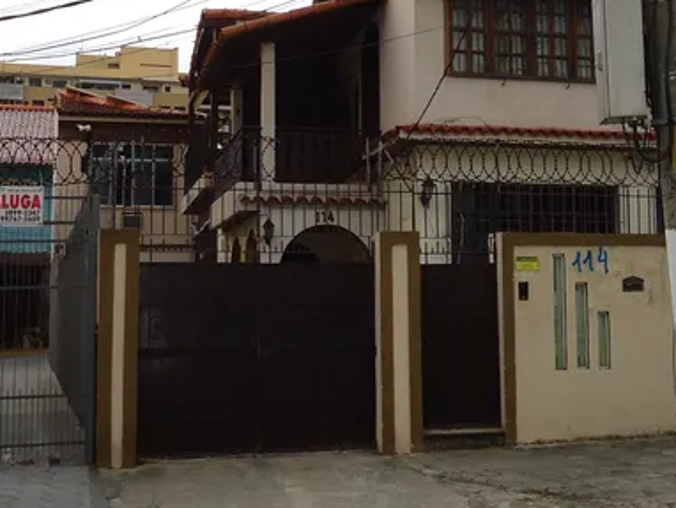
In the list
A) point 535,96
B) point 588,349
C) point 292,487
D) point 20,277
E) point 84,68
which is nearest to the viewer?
point 292,487

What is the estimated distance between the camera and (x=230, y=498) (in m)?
9.46

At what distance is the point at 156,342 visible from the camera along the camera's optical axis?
11.2m

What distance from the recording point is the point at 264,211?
15.7 metres

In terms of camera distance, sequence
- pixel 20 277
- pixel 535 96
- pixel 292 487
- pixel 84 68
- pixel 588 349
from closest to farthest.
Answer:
1. pixel 292 487
2. pixel 588 349
3. pixel 535 96
4. pixel 20 277
5. pixel 84 68

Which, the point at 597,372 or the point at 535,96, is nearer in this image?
the point at 597,372

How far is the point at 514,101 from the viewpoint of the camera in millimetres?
15587

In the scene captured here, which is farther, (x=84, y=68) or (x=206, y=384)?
(x=84, y=68)

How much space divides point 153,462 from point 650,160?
607 cm

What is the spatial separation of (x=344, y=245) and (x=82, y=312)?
6397mm

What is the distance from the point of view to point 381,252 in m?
11.4

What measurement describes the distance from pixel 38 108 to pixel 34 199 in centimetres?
2367

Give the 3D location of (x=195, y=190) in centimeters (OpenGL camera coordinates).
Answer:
(-270, 123, -2131)

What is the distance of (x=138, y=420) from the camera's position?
11.1m

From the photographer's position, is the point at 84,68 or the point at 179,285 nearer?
the point at 179,285

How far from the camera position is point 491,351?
459 inches

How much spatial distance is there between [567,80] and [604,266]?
4.95 m

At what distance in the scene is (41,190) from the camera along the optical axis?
39.1 ft

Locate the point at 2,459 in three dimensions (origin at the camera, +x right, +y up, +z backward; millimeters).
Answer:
(-3374, -2052, -11630)

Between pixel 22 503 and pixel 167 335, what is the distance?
91.0 inches

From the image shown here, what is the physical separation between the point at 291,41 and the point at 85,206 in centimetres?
581

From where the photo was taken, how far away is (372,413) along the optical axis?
37.9ft

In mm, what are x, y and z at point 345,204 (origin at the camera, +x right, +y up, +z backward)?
(119, 709, -15712)
